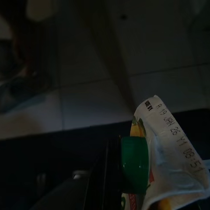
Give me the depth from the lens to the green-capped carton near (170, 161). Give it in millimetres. Approximately 69 millimetres
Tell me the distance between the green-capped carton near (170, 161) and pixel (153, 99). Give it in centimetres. Approximately 4.3 centimetres
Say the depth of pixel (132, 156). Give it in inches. Approximately 3.1 inches
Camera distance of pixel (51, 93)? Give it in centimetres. Approximately 71.0 centimetres
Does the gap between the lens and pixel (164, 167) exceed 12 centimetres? Nope
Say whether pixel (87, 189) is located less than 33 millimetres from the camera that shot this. Nope
